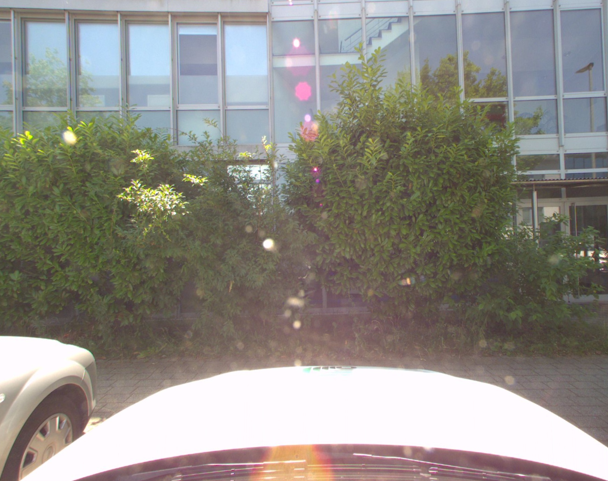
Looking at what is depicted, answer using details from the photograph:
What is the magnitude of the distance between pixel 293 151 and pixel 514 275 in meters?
3.48

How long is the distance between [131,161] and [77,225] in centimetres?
105

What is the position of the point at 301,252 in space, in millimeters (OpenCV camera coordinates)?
(-27, 159, 4588)

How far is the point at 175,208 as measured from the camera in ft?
12.4

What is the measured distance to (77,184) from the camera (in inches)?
173

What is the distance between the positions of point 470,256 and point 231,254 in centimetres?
302

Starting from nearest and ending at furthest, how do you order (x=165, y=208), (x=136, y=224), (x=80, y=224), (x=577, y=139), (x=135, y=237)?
(x=165, y=208) → (x=135, y=237) → (x=80, y=224) → (x=136, y=224) → (x=577, y=139)

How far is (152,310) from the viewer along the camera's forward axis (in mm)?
4727

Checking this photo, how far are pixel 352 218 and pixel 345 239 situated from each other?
291 mm

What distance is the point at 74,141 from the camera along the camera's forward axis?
440 cm

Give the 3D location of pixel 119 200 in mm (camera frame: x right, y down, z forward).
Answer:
(-2221, -473, 4235)

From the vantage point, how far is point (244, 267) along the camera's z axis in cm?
405

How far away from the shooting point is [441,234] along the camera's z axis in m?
4.16

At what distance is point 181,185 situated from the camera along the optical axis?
4901 millimetres

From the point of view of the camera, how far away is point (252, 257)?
168 inches

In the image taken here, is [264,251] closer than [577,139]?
Yes

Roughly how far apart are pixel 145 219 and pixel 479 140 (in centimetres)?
460

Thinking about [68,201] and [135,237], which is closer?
[135,237]

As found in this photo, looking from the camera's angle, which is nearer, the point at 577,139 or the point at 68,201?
the point at 68,201

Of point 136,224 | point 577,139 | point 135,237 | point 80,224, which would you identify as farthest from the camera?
point 577,139

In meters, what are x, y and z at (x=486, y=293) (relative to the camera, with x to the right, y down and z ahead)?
(2.54, 0.73, 4.56)

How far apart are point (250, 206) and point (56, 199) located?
2759 mm

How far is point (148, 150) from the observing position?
15.4 feet
